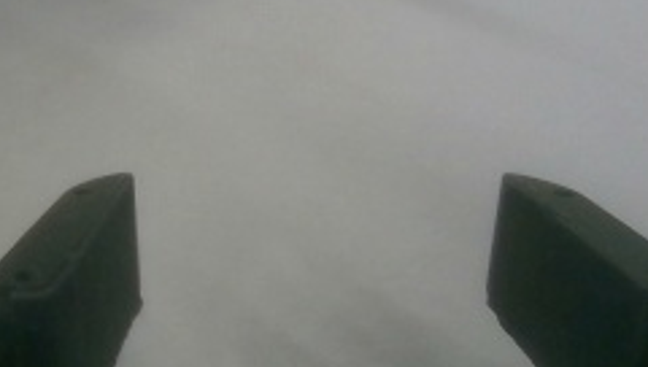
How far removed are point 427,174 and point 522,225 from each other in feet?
0.214

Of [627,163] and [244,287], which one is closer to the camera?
[244,287]

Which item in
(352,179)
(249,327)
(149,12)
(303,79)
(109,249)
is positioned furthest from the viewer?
(149,12)

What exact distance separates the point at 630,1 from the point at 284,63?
0.382 ft

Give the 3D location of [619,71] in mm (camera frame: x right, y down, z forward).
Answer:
(86, -33, 181)

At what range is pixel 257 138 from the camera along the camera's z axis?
6.46 inches

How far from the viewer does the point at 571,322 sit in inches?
3.23

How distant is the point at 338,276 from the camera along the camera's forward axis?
0.454 feet

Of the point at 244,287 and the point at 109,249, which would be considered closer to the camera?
the point at 109,249

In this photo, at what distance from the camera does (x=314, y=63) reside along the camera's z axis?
0.183 metres

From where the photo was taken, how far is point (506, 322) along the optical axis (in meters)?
0.098

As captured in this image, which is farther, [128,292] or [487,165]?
[487,165]

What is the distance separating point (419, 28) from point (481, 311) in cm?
9.9

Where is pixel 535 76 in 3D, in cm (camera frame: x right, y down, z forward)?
(6.2, -3.2, 18.0)

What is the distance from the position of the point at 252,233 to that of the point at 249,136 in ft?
0.106

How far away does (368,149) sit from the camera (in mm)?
162

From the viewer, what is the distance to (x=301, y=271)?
0.456ft

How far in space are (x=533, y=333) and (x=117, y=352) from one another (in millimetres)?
61

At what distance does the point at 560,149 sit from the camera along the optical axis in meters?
0.163

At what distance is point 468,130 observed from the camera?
6.55 inches

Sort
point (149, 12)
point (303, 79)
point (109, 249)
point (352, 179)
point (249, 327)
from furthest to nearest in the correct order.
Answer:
point (149, 12) > point (303, 79) > point (352, 179) > point (249, 327) > point (109, 249)

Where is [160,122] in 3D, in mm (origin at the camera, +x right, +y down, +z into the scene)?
(-48, -18, 168)
